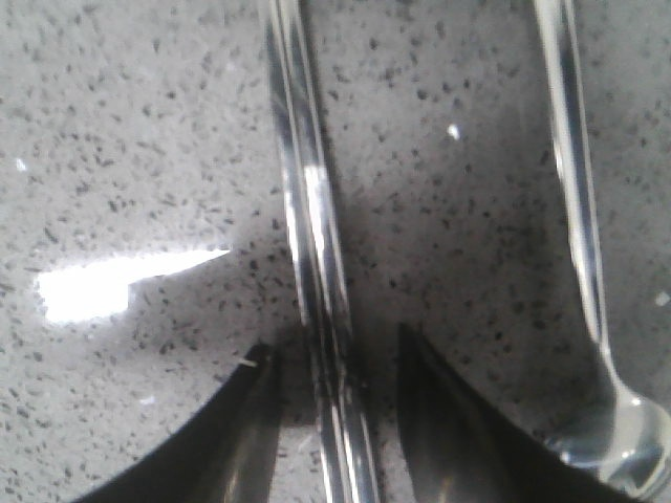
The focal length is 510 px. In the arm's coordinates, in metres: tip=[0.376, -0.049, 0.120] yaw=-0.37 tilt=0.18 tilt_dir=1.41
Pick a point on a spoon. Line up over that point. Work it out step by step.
Spoon: at (619, 439)
Spot straight below the gripper: (346, 368)
Offset right in the image ~ 0.067 m
Offset up in the image ~ -0.021 m
Image right, in the arm's axes = (cos(yaw), sin(yaw)) = (cos(-0.37), sin(-0.37)) = (0.932, -0.362)
Image up, in the arm's axes = (-sin(yaw), cos(yaw)) = (0.362, 0.932)
Move = offset right * image right + offset up * image up = 0.067 * (0.932, -0.362) + (-0.021) * (0.362, 0.932) = (0.055, -0.044) m
New position = tip + move = (0.376, -0.049) + (0.055, -0.044) = (0.431, -0.093) m
Distance to move = sqrt(0.055**2 + (-0.044)**2) = 0.070 m
Lined up before the move (within 0.02 m)? 0.070 >= 0.02, so no
